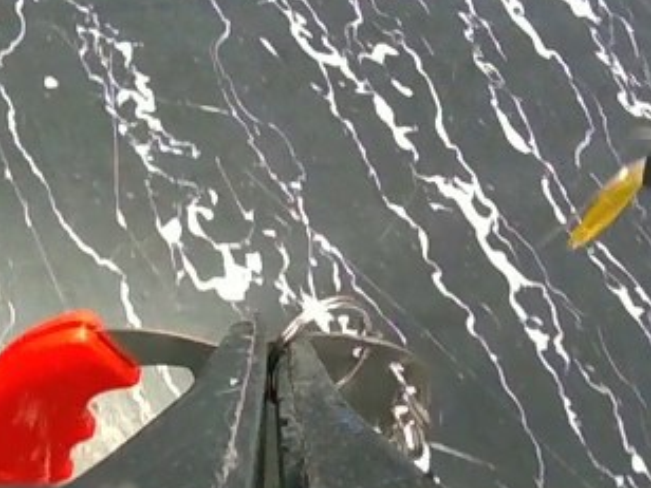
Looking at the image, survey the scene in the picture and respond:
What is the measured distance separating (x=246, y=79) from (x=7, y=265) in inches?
5.30

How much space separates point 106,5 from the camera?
1.109 ft

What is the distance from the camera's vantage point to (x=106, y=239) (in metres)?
0.295

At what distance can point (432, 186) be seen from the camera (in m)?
0.380

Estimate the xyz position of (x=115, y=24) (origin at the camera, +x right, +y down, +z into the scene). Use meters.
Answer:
(-0.086, -0.090, 0.336)

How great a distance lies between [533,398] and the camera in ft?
1.170

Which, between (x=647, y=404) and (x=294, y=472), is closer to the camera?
(x=294, y=472)

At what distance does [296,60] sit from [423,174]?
7.7 cm

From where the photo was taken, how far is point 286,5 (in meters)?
0.386

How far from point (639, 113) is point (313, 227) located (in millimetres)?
238

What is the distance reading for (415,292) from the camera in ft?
1.149

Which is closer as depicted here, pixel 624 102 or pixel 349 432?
pixel 349 432

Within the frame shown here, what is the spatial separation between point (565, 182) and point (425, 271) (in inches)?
4.34

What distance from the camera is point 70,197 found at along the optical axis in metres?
0.295

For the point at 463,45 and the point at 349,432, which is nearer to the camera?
the point at 349,432

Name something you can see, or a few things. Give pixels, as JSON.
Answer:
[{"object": "silvery keyring", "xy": [411, 415]}]

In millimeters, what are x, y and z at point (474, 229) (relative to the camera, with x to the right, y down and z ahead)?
(67, -7, 381)

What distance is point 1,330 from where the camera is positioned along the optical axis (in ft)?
0.869
